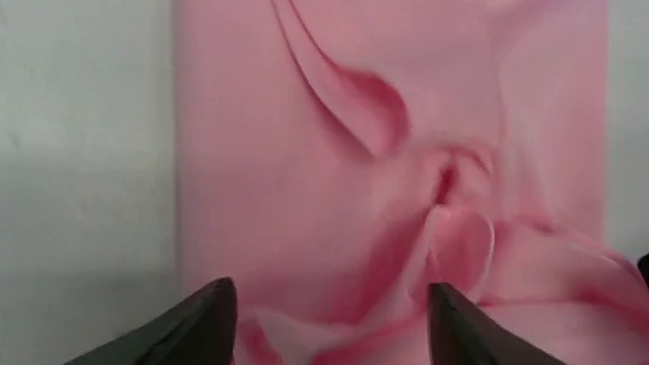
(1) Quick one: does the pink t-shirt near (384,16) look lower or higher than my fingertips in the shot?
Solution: In the shot, the pink t-shirt near (384,16) appears higher than the fingertips.
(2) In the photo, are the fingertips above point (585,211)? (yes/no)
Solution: No.
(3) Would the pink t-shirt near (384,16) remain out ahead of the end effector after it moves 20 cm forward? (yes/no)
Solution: no
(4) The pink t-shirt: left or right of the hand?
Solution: The side of the gripper that the pink t-shirt is on is the right.
